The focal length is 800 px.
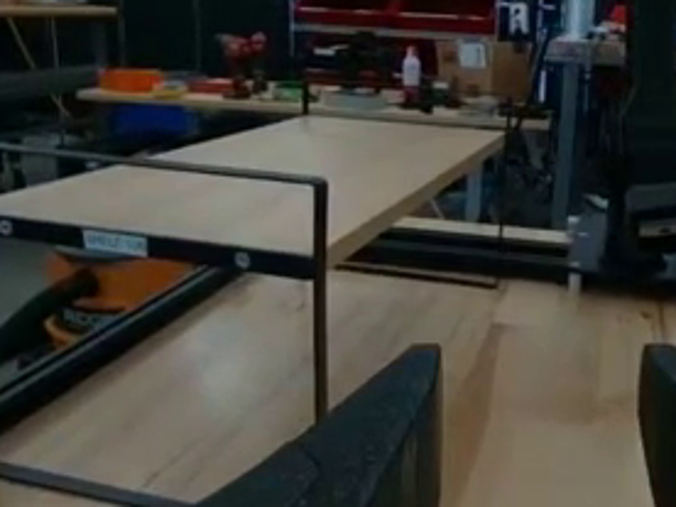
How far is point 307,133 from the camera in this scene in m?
0.665

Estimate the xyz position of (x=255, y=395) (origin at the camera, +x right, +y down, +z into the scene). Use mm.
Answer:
(-52, 94, 545)

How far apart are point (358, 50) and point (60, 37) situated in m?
1.719

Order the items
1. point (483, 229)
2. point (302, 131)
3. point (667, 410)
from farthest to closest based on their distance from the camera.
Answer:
point (483, 229) → point (302, 131) → point (667, 410)

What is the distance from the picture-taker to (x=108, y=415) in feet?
1.730

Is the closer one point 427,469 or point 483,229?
point 427,469

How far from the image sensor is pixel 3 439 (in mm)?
502

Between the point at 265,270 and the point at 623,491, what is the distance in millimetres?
232

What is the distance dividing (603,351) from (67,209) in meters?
0.392

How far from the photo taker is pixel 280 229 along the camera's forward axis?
15.18 inches

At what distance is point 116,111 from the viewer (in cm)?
322.7

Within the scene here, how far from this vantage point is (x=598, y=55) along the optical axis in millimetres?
2269

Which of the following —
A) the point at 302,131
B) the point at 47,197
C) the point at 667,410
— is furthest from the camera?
the point at 302,131

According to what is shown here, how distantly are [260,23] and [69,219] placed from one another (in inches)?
149.39

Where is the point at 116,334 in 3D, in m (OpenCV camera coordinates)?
(-0.157, 0.059, 0.616)

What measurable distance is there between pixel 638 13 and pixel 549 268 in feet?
0.821

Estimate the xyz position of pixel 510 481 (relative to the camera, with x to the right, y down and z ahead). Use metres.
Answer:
(0.097, 0.128, 0.435)

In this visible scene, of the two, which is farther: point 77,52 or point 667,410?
point 77,52

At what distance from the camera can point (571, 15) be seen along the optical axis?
2346 millimetres

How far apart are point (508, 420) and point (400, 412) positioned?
0.438 metres

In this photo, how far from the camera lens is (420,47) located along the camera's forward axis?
3007 mm

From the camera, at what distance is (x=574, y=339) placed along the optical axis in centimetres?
62.2

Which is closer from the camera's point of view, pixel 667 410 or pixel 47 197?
pixel 667 410
